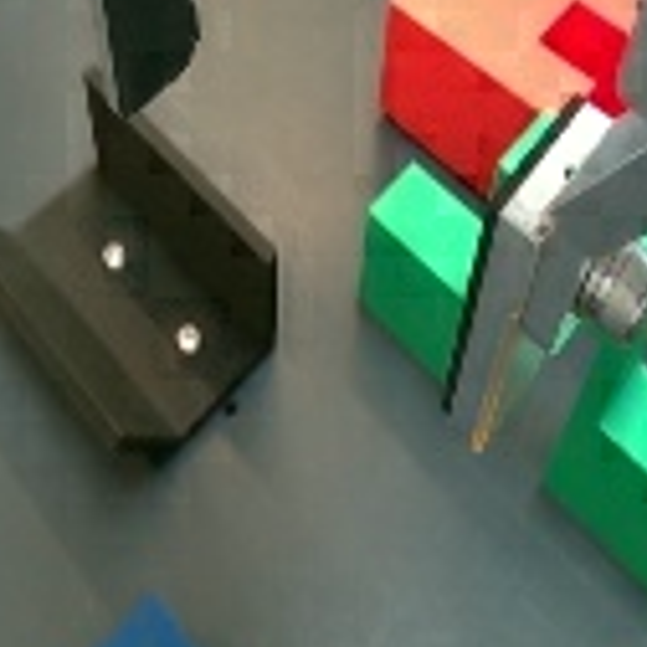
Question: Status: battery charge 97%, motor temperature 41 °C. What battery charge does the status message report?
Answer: The reported battery charge is 97%.

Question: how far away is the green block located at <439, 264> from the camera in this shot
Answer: Looks like 327mm.

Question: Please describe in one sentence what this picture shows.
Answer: The picture shows a black angled bracket on the left, a metallic gripper part on the right, and several brightly coloured blocks on a plain surface.

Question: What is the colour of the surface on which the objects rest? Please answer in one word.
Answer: Grey

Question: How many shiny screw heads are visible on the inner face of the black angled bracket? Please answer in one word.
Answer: Two

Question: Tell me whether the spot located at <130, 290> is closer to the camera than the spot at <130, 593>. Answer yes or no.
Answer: No

